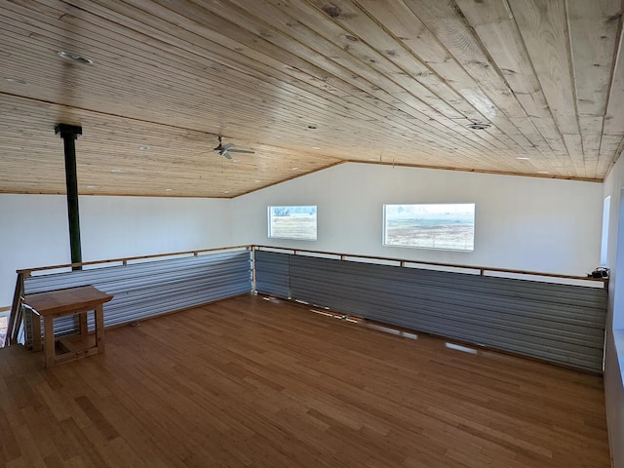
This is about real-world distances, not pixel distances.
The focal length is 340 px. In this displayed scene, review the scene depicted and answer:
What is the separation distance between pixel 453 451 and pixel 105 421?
275cm

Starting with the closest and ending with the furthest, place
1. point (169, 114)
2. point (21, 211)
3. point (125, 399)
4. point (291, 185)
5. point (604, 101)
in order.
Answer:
point (604, 101) < point (125, 399) < point (169, 114) < point (21, 211) < point (291, 185)

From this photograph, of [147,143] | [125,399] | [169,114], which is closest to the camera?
[125,399]

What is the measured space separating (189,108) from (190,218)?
25.4 feet

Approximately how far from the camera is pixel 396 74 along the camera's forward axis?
1.82 m

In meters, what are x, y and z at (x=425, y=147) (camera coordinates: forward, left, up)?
(4.46, -1.47, 1.12)

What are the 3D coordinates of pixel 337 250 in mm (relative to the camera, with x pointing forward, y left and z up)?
(9219, -691, -430)

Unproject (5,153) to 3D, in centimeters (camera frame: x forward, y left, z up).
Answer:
(509, 452, 119)

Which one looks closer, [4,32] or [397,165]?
[4,32]

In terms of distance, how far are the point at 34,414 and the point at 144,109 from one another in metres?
2.96

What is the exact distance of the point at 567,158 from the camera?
12.3ft

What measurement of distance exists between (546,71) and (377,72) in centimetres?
78

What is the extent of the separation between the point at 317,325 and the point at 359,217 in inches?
160

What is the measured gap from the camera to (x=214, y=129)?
4.61m

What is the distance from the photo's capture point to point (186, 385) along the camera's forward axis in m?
3.45

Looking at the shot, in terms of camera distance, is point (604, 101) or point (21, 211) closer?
point (604, 101)

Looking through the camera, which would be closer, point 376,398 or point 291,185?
point 376,398

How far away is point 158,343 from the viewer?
4.53m

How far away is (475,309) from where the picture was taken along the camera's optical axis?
4.40 meters

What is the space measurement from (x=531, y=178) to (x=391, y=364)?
15.3ft

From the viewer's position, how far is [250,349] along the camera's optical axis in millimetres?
4371

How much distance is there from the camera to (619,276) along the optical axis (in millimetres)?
2650

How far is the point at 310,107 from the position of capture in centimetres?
299
